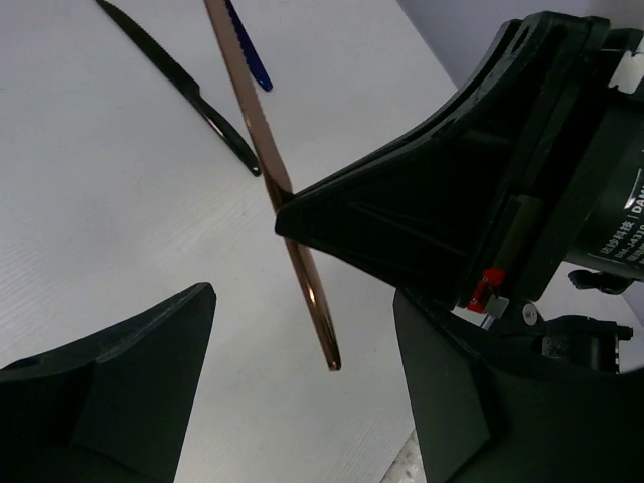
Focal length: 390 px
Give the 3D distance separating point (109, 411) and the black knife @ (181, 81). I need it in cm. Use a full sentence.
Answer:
The real-world distance between point (109, 411) and the black knife @ (181, 81) is approximately 36.0 centimeters.
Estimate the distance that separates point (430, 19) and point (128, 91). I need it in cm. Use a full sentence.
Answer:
The actual distance between point (430, 19) and point (128, 91) is close to 45.8 centimeters.
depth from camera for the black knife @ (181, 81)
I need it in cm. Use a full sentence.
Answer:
The camera sees the black knife @ (181, 81) at a depth of 36.9 centimeters.
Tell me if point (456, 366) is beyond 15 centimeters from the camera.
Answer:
Nope
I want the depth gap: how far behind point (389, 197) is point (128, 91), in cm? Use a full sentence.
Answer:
Along the depth axis, point (128, 91) lies beyond point (389, 197) by 20.3 centimeters.
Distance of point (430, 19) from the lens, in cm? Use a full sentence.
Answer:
From where the picture was taken, point (430, 19) is about 58.4 centimeters away.
